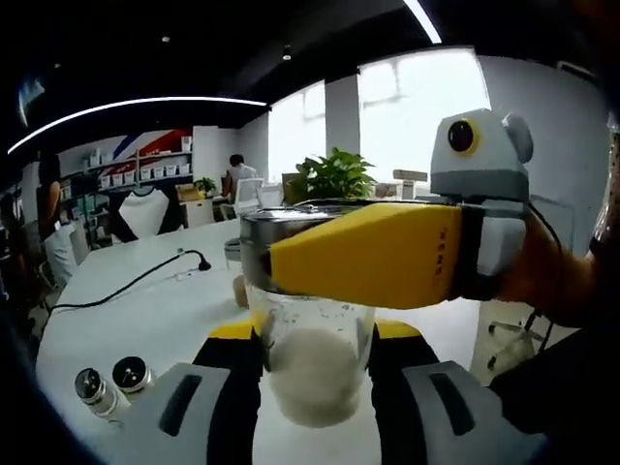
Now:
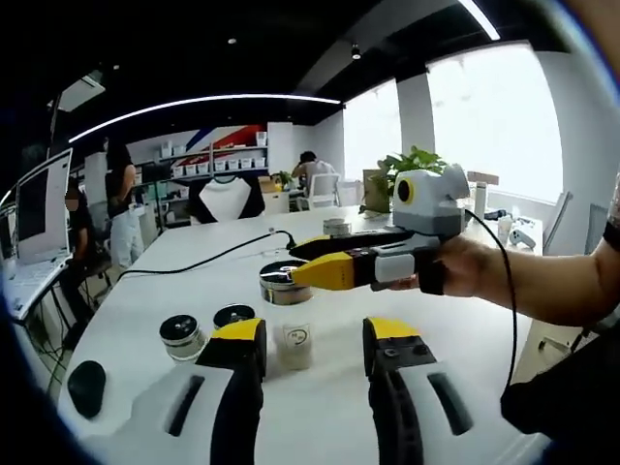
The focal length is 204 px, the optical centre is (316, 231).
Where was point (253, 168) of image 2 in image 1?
[177, 175]
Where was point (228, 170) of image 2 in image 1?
[153, 178]
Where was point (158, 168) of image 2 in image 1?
[86, 178]
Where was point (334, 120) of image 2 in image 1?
[259, 123]
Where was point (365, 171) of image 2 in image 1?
[284, 176]
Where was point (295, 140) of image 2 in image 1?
[220, 145]
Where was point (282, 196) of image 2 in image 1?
[205, 203]
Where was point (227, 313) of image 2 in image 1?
[127, 367]
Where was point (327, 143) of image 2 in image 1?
[252, 147]
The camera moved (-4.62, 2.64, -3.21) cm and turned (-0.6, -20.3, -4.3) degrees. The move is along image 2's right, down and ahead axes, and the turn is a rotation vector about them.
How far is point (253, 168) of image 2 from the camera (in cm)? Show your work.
Same point in image 1: (177, 175)
Lens distortion: too large to triangulate
Depth by eye ≈ 469.7 cm
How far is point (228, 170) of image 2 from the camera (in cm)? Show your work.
Same point in image 1: (153, 178)
Lens distortion: too large to triangulate
Depth by eye ≈ 447.1 cm
